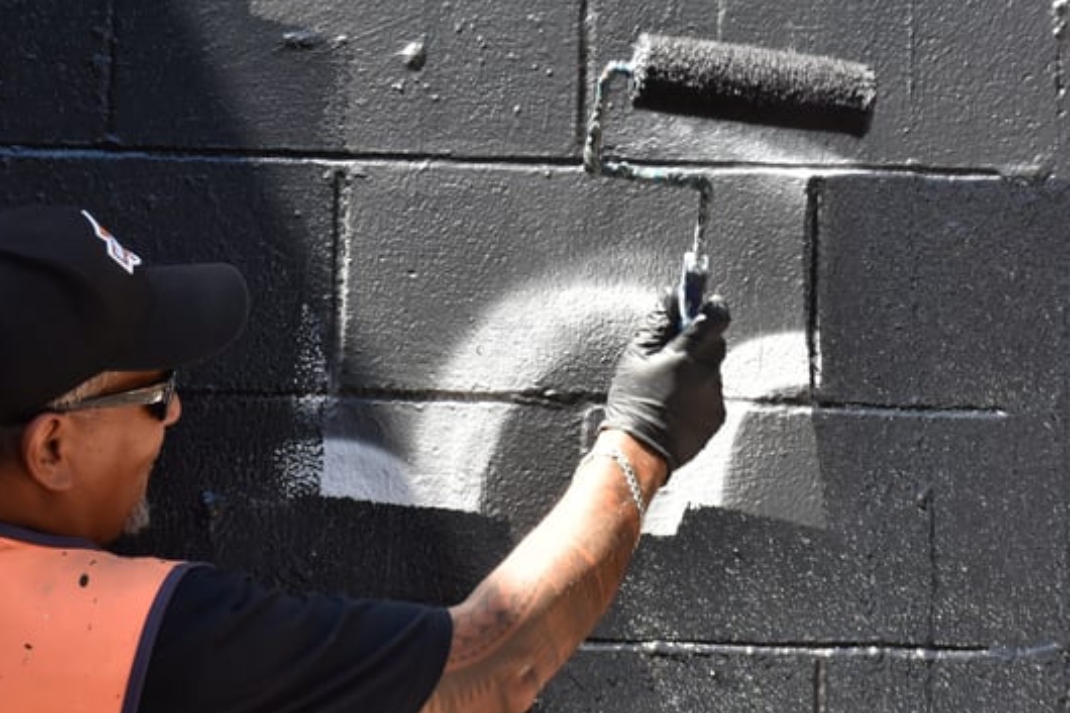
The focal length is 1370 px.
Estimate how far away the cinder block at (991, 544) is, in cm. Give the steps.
Edges: (999, 415), (998, 647)
Real size: about 38.1 cm
Size in the image = sqrt((999 - 998)^2 + (647 - 415)^2) = 232 px
Distance = focal length * real size / size in the image = 1370 * 38.1 / 232 = 225.0 cm
